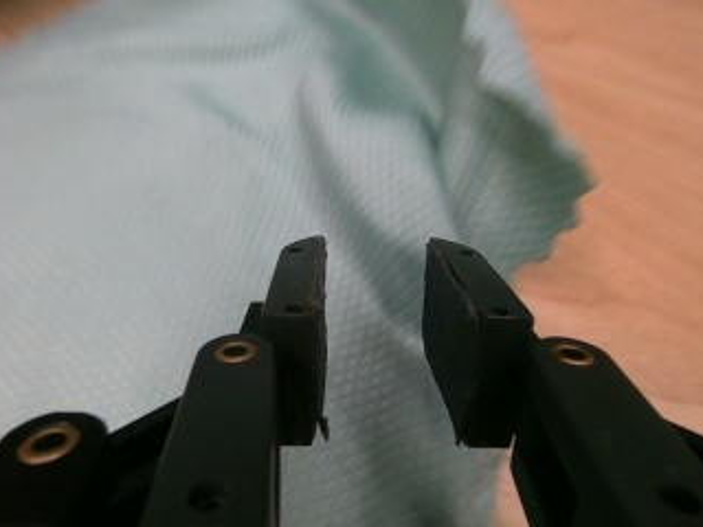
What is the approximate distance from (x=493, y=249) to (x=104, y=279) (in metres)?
0.103

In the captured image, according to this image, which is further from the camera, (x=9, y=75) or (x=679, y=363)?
(x=9, y=75)

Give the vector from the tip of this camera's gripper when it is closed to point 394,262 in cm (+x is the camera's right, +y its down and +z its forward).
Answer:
(0.5, -0.7, 0.2)

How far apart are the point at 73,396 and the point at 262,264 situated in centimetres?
5.6

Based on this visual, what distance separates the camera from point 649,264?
0.436 ft

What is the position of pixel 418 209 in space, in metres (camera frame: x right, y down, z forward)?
(0.017, -0.014, 0.123)

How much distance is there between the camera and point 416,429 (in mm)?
108

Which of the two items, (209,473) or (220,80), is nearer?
(209,473)

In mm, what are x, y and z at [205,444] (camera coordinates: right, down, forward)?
(-16, 20, 52)

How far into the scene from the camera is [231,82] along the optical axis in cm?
17.6

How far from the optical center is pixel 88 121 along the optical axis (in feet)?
0.544

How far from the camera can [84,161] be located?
155 millimetres

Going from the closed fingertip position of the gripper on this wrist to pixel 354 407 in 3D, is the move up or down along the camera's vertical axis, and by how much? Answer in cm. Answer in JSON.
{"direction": "down", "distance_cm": 2.7}

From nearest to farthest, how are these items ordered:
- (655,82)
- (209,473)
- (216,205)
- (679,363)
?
(209,473) < (679,363) < (216,205) < (655,82)

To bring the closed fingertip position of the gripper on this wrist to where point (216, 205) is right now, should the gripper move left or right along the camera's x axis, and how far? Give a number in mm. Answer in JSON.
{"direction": "left", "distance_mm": 47}

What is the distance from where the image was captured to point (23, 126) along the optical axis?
0.540ft

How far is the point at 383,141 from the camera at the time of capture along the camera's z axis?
15.0 centimetres

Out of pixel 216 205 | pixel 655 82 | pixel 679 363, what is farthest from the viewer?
pixel 655 82

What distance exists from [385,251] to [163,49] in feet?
0.451

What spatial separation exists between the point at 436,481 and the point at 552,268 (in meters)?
0.065

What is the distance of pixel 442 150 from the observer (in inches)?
5.58

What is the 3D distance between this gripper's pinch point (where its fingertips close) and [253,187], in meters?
0.059

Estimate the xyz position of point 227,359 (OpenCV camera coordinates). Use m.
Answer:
(-0.018, 0.014, 0.067)

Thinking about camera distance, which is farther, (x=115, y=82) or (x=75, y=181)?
(x=115, y=82)

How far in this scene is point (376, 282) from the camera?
0.374 ft

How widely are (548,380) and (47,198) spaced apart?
0.151m

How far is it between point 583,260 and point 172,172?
12.6cm
